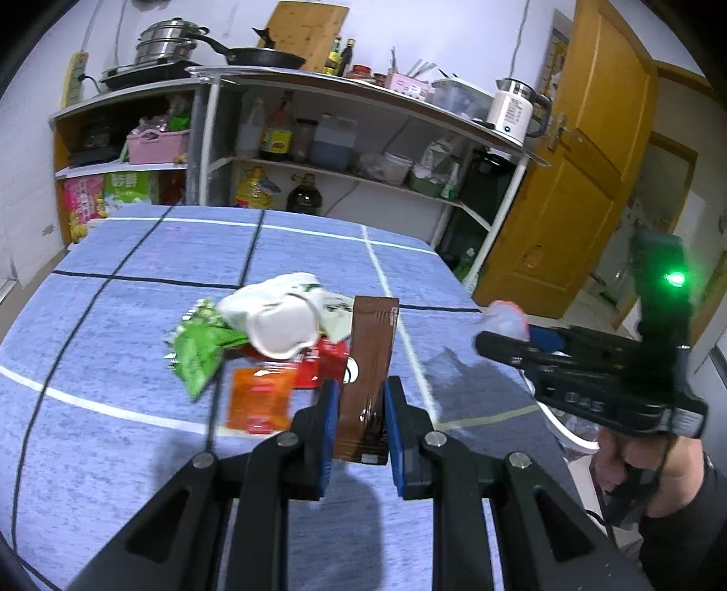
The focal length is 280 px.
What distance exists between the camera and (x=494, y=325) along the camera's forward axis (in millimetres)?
191

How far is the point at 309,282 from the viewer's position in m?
0.23

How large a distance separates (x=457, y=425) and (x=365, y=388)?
5.20 inches

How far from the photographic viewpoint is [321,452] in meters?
0.07

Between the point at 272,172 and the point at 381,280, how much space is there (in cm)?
93.6

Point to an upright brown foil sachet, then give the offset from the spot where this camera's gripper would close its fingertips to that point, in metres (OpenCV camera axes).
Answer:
(369, 363), offset (0.005, -0.010, 0.000)

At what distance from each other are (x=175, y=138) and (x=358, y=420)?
874 millimetres

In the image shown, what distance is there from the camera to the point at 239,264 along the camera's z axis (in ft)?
0.98

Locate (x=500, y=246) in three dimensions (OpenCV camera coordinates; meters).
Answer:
(0.597, -0.277, 1.052)

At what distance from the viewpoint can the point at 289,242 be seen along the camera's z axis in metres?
0.36

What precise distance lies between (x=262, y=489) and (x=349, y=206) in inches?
51.54

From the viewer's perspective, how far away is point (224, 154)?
2.686 feet

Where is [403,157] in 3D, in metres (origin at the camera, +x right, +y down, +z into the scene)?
(0.179, -0.633, 1.015)

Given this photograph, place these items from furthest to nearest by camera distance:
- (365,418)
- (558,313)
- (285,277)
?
(558,313), (285,277), (365,418)

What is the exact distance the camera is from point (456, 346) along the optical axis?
29.1 centimetres

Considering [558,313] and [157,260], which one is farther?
[558,313]

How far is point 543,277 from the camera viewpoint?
1190 mm

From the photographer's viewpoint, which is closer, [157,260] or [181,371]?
[181,371]
